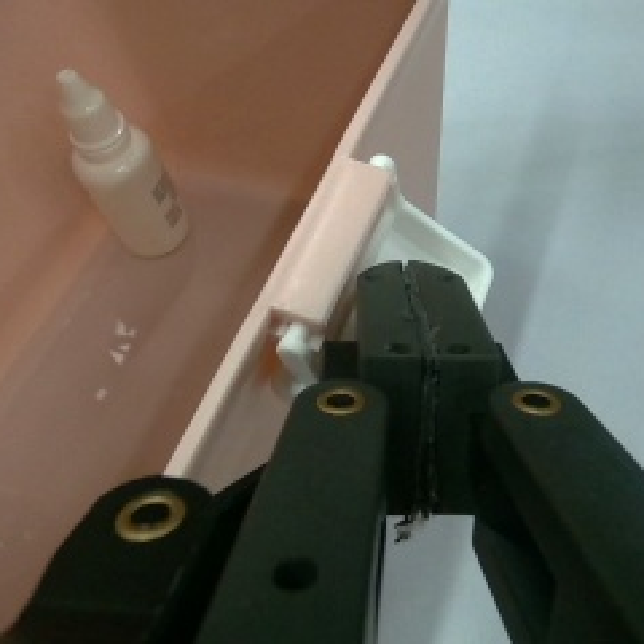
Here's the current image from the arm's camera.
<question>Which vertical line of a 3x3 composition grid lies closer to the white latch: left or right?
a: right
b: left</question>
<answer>a</answer>
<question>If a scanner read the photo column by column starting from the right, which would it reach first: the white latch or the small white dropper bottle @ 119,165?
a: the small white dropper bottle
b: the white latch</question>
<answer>b</answer>
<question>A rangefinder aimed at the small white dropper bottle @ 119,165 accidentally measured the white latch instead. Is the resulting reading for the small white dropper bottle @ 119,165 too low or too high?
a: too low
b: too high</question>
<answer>a</answer>
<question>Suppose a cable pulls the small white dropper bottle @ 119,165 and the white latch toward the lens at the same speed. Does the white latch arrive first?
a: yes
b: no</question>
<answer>a</answer>
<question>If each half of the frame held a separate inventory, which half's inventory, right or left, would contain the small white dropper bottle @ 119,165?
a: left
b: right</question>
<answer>a</answer>
